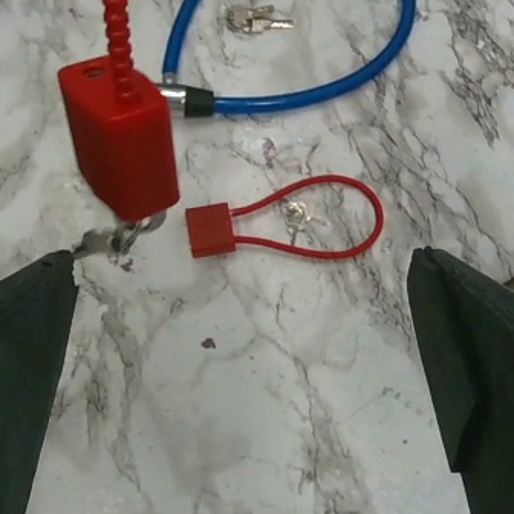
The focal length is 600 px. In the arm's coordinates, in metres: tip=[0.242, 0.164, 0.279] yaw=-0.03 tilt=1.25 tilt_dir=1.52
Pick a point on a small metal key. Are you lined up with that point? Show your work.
Small metal key: pixel (245, 19)
Going straight down, the gripper lands at: (247, 369)
Error right in the picture ≈ -0.003 m
Error up in the picture ≈ 0.275 m
Picture right, in the arm's axes = (cos(yaw), sin(yaw)) = (cos(-0.03), sin(-0.03)) = (1.000, -0.030)
Picture up, in the arm's axes = (-sin(yaw), cos(yaw)) = (0.030, 1.000)
Move = error right × picture right + error up × picture up = -0.003 × (1.000, -0.030) + 0.275 × (0.030, 1.000) = (0.005, 0.275) m
Goal = tip + move = (0.242, 0.164) + (0.005, 0.275) = (0.247, 0.439) m
Distance to move = √(0.005² + 0.275²) = 0.275 m
Lined up (within 0.02 m)? 0.275 ≥ 0.02, so no
